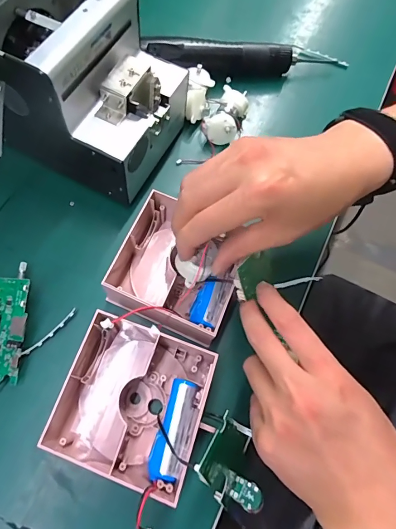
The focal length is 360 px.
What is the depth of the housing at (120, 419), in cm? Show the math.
Edge pixels: (165, 333), (102, 476)
Physical span ≈ 12.0 cm
Span in the image = √((165 - 102)² + (476 - 333)²) = 156 px
Depth = focal length · physical span / span in the image = 360 · 12.0 / 156 = 27.7 cm
